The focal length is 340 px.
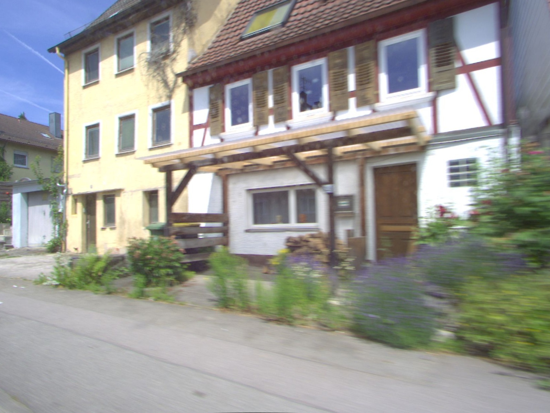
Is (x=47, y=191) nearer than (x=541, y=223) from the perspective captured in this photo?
No

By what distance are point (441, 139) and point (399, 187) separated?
1.08 meters

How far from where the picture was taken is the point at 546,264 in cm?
357

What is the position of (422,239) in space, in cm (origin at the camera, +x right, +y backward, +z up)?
(269, -635, -58)

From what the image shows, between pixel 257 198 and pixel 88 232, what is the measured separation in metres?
6.57

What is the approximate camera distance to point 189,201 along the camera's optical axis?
29.4 feet

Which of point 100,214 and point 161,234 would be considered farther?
point 100,214

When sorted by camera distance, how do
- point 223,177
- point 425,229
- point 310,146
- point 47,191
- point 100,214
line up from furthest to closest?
point 47,191, point 100,214, point 223,177, point 425,229, point 310,146

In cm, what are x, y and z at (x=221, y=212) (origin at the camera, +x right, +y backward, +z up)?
(-135, -849, -15)

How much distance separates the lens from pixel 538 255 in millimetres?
3446

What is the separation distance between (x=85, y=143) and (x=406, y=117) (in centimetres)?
1075

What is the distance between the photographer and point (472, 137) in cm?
596

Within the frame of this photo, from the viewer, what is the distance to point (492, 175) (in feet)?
15.6

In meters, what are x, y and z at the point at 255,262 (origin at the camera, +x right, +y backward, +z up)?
(-0.47, -7.91, -1.26)

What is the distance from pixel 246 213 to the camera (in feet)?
26.7

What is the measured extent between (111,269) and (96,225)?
528cm

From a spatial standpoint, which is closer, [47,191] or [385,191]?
[385,191]

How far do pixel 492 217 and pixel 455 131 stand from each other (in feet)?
7.04

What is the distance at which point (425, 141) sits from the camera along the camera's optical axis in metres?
5.98

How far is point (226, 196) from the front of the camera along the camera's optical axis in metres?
8.29

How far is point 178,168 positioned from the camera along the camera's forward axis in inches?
255

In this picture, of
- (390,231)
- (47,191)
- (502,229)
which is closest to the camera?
(502,229)

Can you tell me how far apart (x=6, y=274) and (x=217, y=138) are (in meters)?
5.73
